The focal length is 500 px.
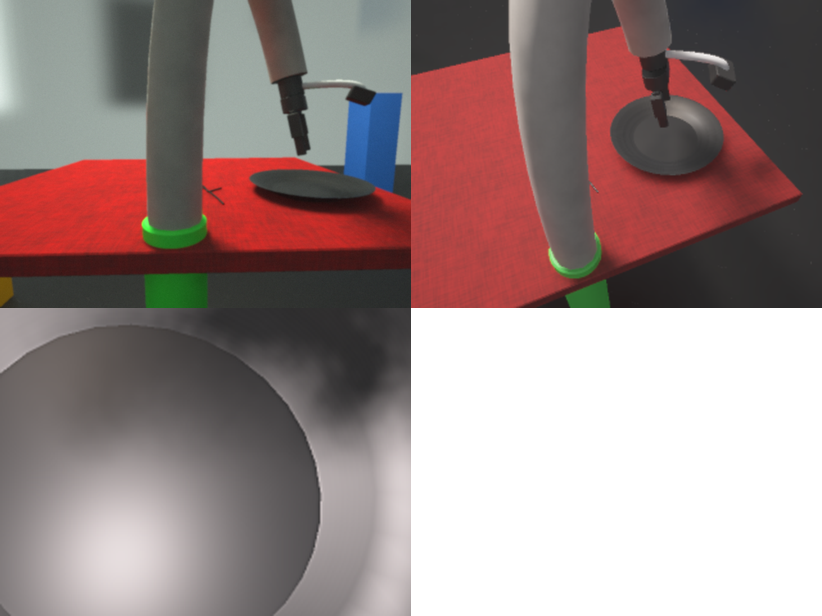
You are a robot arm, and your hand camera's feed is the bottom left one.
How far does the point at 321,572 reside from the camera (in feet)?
0.666

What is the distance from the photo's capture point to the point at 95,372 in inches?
7.12

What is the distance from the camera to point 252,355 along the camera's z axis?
0.586 ft

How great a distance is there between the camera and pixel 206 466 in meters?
0.191

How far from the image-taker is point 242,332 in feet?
0.574

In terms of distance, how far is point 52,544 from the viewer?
0.658ft

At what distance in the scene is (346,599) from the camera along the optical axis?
20.2 cm
